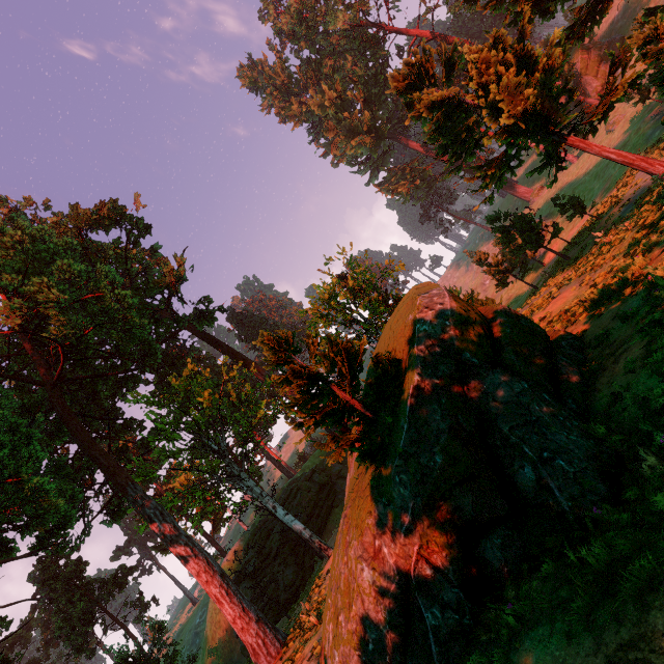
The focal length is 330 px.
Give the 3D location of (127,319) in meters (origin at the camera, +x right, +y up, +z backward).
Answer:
(-15.49, 0.98, -25.09)

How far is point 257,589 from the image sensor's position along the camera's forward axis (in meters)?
29.5

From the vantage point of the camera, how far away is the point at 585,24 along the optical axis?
19766 mm

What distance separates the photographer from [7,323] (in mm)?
21859

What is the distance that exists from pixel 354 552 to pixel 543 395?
4.54m

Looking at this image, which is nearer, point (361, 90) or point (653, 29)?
point (653, 29)

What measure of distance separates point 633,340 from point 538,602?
16.9 ft

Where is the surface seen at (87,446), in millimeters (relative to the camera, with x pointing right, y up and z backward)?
(-13787, -6469, -18734)

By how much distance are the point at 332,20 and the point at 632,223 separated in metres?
60.3

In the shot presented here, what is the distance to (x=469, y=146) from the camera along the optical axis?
59.6ft

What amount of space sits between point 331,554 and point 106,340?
23.7m

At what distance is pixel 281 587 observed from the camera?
28.9 m

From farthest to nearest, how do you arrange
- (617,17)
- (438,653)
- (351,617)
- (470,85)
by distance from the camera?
(617,17), (470,85), (351,617), (438,653)

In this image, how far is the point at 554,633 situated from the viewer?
11.5 ft

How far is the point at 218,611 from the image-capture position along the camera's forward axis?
31906 millimetres

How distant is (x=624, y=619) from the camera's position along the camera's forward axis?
3.05 meters

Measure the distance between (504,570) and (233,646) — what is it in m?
36.4

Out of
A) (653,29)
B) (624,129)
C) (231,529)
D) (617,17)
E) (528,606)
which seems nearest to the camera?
(528,606)

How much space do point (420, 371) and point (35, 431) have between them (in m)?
20.0

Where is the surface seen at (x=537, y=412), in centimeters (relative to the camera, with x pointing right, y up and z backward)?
(349, -136, -562)

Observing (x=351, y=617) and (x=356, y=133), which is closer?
(x=351, y=617)

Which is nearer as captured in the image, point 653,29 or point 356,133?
point 653,29

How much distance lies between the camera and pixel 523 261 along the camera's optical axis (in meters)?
29.6
